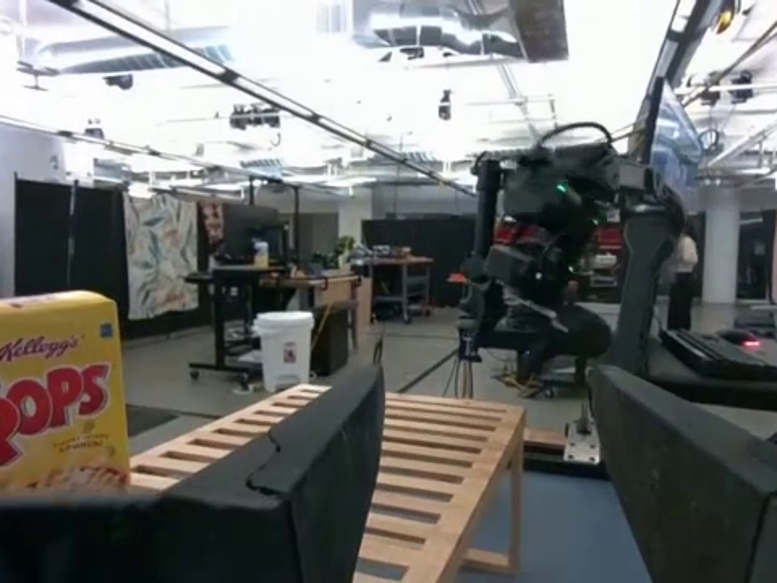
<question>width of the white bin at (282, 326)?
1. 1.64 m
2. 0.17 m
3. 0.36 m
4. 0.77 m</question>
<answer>3.</answer>
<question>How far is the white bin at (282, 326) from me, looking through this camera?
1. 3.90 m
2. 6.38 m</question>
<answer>1.</answer>
